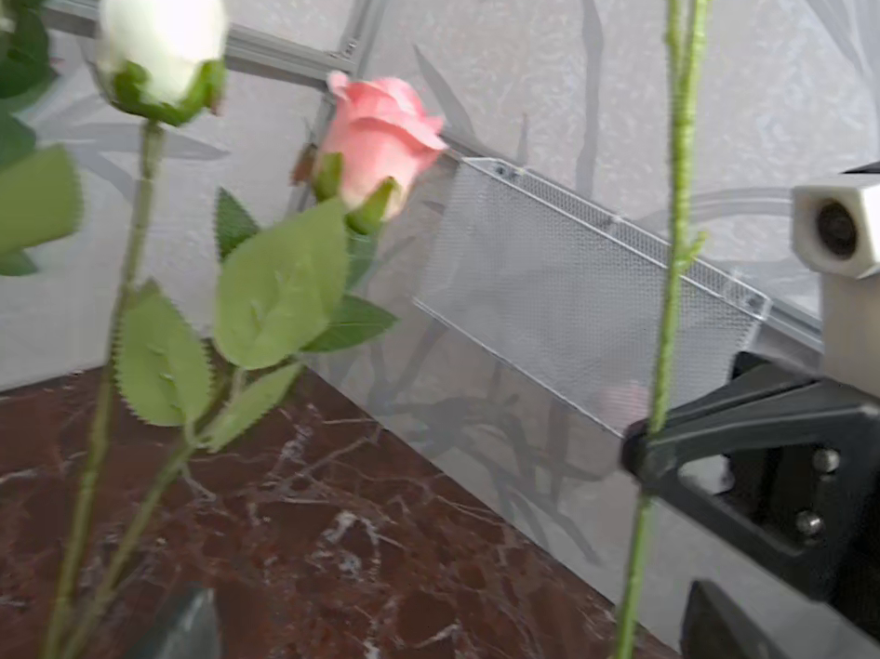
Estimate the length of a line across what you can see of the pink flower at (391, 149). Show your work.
Actual span ≈ 4.6 cm
Edge pixels: (323, 141), (438, 155)
Apparent span = √((438 - 323)² + (155 - 141)²) = 116 px
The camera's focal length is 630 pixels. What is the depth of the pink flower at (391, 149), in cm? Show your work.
Depth = focal length × actual span / apparent span = 630 × 4.6 / 116 = 25.0 cm
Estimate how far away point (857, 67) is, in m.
0.627
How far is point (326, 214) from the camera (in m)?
0.242
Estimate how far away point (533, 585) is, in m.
0.702
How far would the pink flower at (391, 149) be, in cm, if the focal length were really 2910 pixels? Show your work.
Depth = focal length × actual span / apparent span = 2910 × 4.6 / 116 = 115.4 cm
